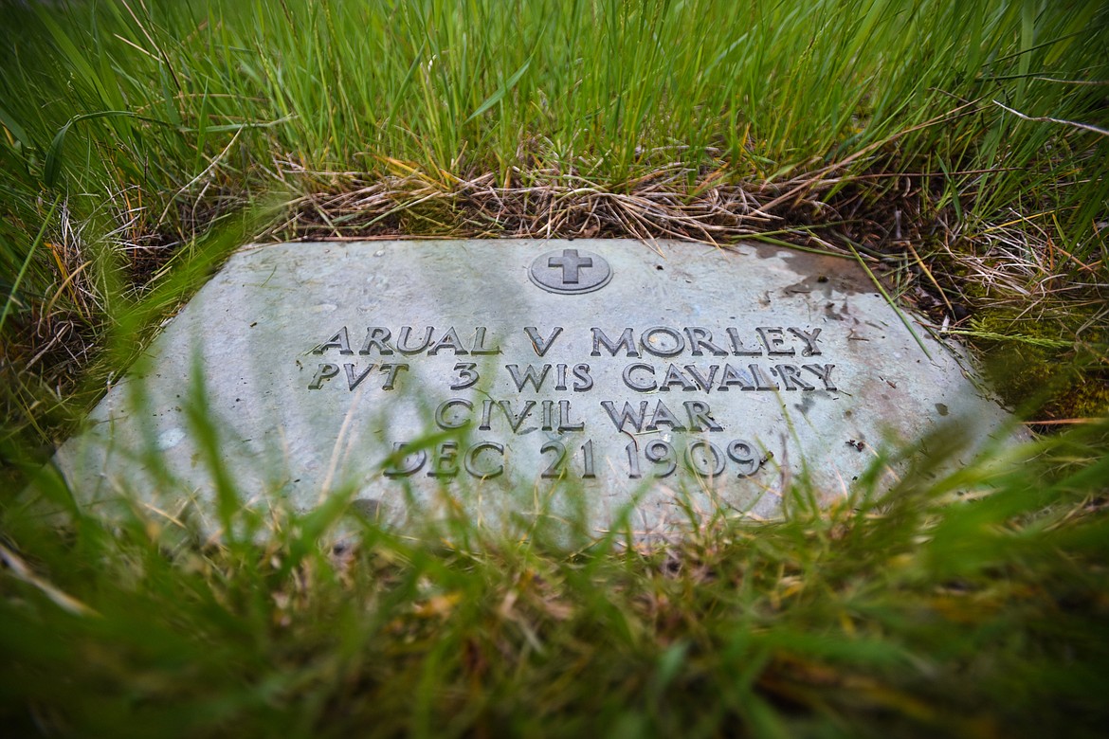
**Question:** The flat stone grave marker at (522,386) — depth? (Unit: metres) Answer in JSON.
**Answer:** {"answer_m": 0.465}

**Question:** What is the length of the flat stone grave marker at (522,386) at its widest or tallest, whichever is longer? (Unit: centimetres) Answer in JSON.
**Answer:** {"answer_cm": 60.0}

